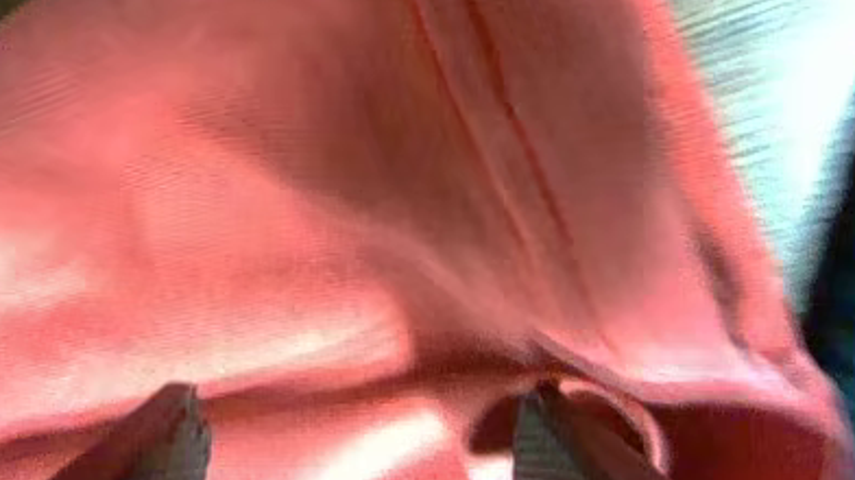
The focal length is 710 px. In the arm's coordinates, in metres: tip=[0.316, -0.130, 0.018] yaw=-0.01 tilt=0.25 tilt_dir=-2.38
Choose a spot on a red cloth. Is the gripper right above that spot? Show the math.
Red cloth: at (312, 173)
Going straight down, the gripper lands at: (382, 303)
Offset right in the image: about -0.011 m
Offset up in the image: about 0.023 m
Image right, in the arm's axes = (cos(yaw), sin(yaw)) = (cos(-0.01), sin(-0.01)) = (1.000, -0.010)
Image up, in the arm's axes = (-sin(yaw), cos(yaw)) = (0.010, 1.000)
Move = offset right * image right + offset up * image up = -0.011 * (1.000, -0.010) + 0.023 * (0.010, 1.000) = (-0.011, 0.023) m
Goal = tip + move = (0.316, -0.130) + (-0.011, 0.023) = (0.305, -0.107) m
Length of the move = sqrt((-0.011)^2 + 0.023^2) = 0.025 m
Lined up (within 0.02 m)? 0.025 >= 0.02, so no
